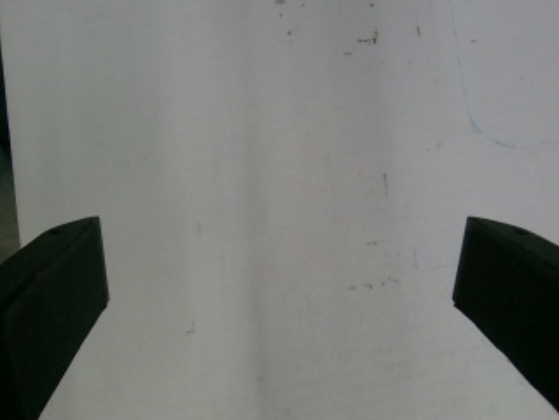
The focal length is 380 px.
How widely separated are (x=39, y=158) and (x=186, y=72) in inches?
4.23

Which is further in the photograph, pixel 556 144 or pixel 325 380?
pixel 556 144

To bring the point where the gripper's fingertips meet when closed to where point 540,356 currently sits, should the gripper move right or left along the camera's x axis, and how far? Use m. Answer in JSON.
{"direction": "right", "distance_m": 0.051}

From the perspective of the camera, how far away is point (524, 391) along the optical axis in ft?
0.87

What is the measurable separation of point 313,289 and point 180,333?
0.290ft

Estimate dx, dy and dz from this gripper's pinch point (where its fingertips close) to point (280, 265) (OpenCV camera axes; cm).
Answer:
(0.1, 2.9, 13.1)

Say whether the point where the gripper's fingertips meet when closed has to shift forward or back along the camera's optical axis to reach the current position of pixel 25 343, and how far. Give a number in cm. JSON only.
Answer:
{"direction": "back", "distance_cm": 5.2}

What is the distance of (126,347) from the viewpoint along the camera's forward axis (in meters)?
0.23

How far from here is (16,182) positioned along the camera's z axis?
0.22 metres

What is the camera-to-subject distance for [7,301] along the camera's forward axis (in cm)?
5.8

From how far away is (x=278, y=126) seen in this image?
247 mm

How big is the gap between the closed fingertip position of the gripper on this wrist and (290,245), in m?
0.13

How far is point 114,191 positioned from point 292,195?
11.3 centimetres

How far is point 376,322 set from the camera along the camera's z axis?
0.25 meters

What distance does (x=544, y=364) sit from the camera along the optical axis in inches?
3.01

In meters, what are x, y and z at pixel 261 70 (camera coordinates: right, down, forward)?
(-0.012, -0.091, 0.247)

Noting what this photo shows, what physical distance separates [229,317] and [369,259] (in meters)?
0.10

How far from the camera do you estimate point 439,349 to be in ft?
0.84

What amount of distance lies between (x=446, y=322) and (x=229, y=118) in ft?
0.64

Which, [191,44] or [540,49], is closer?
[191,44]

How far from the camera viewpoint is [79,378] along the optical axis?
0.731 feet

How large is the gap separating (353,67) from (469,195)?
114 mm

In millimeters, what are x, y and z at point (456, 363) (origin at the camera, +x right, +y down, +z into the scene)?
(115, 100, 259)

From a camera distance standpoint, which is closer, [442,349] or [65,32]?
[65,32]

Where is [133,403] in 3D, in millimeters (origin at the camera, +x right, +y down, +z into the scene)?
(-90, 120, 227)
